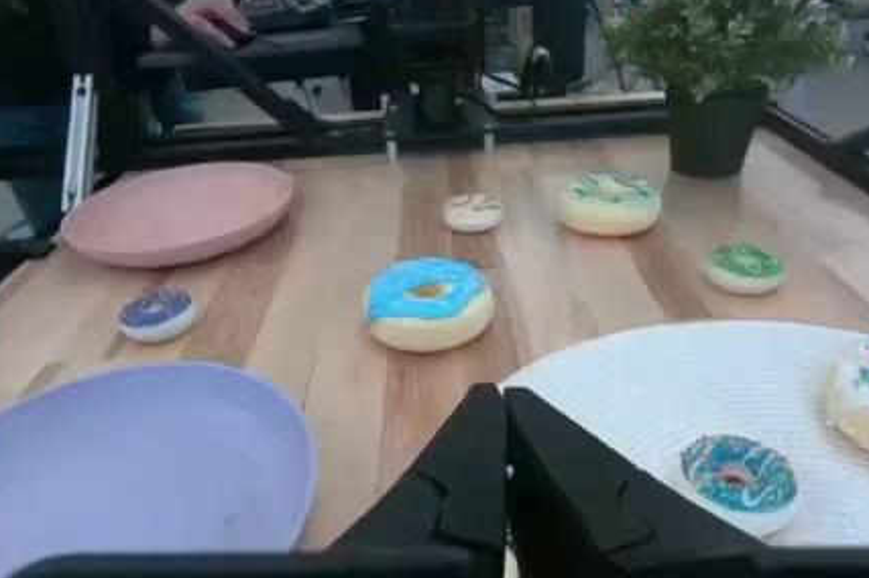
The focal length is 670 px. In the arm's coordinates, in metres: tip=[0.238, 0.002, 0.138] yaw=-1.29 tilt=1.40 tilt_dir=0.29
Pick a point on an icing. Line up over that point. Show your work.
Icing: pixel (397, 302)
Spot straight below the gripper: below the picture
Error right in the picture ≈ -0.040 m
Error up in the picture ≈ 0.266 m
Picture right, in the arm's axes = (cos(yaw), sin(yaw)) = (cos(-1.29), sin(-1.29)) = (0.277, -0.961)
Picture up, in the arm's axes = (-sin(yaw), cos(yaw)) = (0.961, 0.277)
Move = error right × picture right + error up × picture up = -0.040 × (0.277, -0.961) + 0.266 × (0.961, 0.277) = (0.245, 0.112) m
Target = tip + move = (0.238, 0.002) + (0.245, 0.112) = (0.483, 0.114) m
Distance to move = √(0.245² + 0.112²) = 0.269 m
Lined up before moving (within 0.02 m)? 0.269 ≥ 0.02, so no
